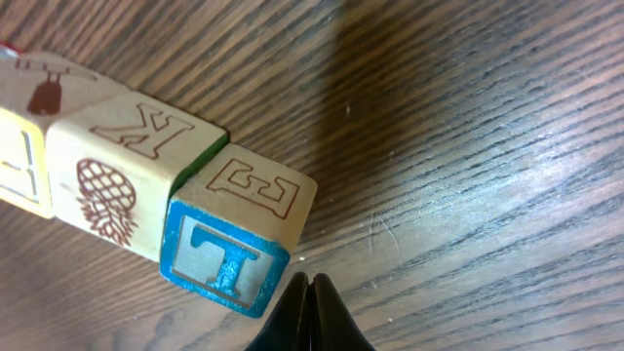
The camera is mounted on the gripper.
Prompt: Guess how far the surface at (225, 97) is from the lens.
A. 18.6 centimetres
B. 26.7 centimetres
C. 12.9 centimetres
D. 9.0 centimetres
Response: D

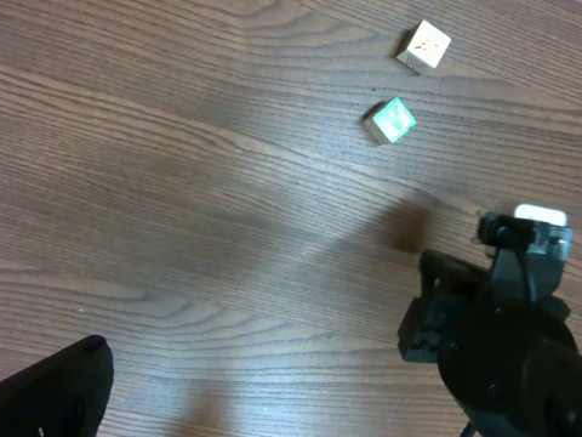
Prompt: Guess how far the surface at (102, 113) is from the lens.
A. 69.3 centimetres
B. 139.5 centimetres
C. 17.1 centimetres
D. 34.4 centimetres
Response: D

